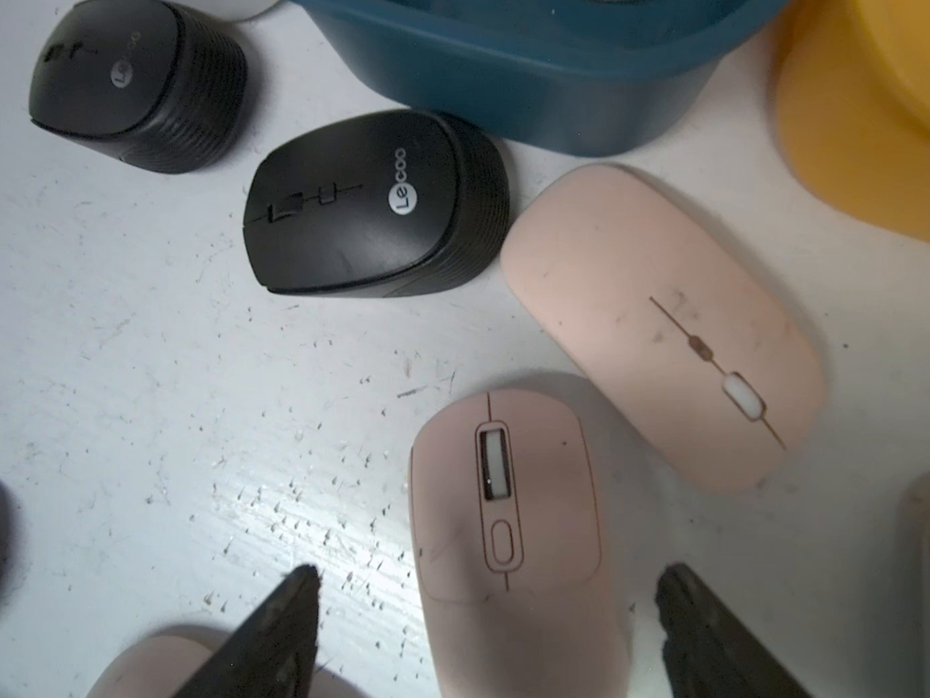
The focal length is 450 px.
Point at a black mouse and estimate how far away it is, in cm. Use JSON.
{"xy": [375, 213], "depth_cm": 14.6}
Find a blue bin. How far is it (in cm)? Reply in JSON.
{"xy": [456, 30], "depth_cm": 10.9}
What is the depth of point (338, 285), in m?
0.153
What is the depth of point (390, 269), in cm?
14.7
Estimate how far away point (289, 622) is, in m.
0.081
